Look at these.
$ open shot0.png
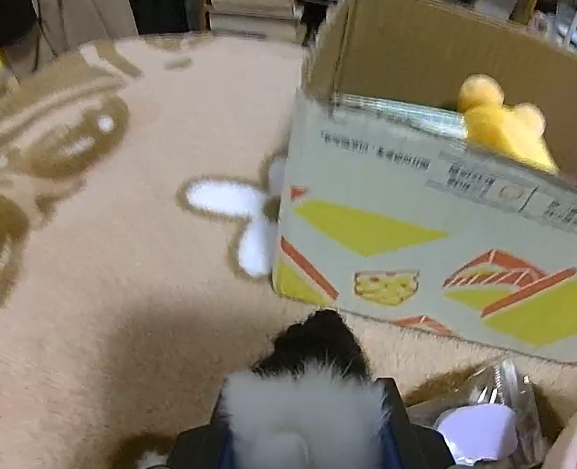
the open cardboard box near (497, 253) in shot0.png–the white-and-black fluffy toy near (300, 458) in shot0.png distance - 11cm
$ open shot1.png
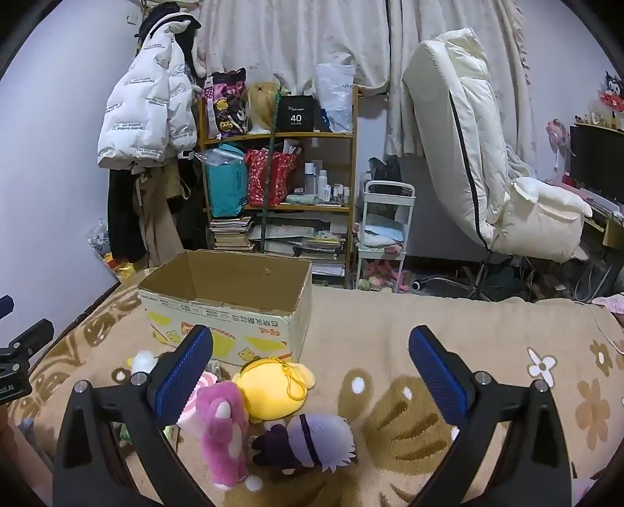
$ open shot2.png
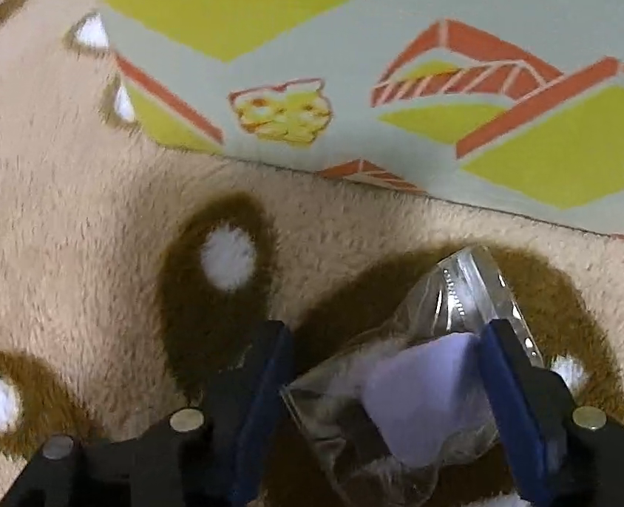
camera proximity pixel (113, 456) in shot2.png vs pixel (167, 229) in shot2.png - Pixel (113, 456) in shot2.png
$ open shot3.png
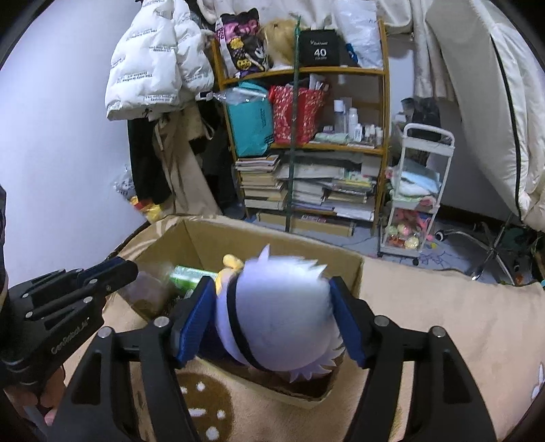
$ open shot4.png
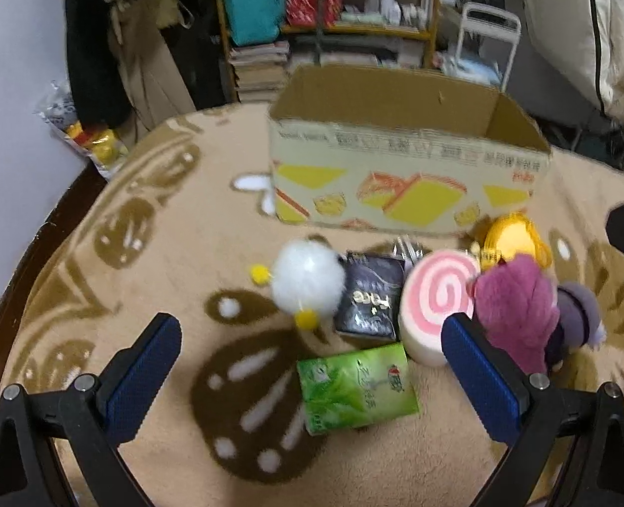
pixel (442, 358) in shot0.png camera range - 20cm
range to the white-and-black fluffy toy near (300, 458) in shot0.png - 9cm
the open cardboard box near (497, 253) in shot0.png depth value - 16cm
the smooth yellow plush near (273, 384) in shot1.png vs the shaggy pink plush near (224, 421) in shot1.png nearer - The shaggy pink plush
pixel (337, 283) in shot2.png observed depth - 13cm
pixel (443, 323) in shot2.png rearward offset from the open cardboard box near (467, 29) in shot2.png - 4cm
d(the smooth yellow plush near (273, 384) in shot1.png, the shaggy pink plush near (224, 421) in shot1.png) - 9cm
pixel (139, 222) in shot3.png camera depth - 113cm
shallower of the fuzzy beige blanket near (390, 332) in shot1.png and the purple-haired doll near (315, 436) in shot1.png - The purple-haired doll
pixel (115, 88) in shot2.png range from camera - 16cm
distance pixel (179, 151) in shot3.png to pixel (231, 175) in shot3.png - 30cm
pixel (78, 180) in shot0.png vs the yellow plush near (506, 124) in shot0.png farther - Pixel (78, 180) in shot0.png
